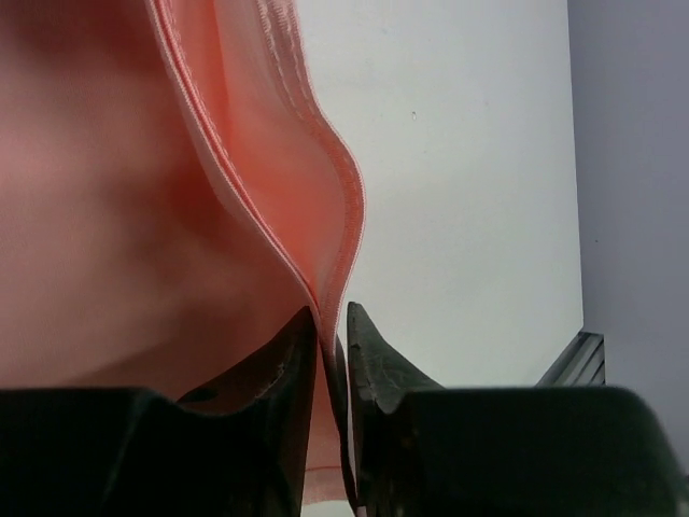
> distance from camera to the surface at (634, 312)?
49.0 centimetres
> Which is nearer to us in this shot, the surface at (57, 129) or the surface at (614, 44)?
the surface at (57, 129)
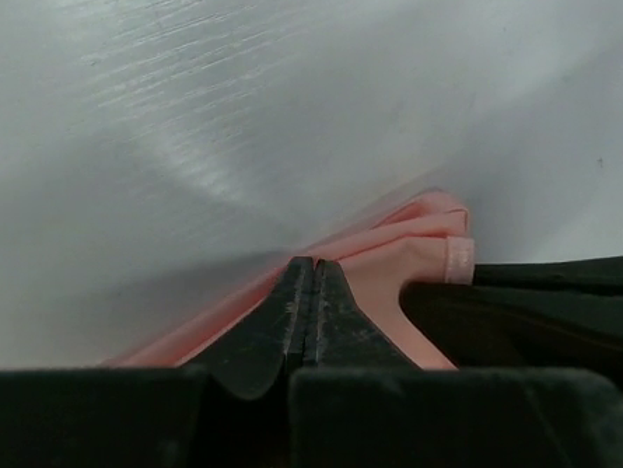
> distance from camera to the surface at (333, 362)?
7.9 centimetres
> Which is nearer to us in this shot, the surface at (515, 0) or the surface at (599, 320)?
the surface at (599, 320)
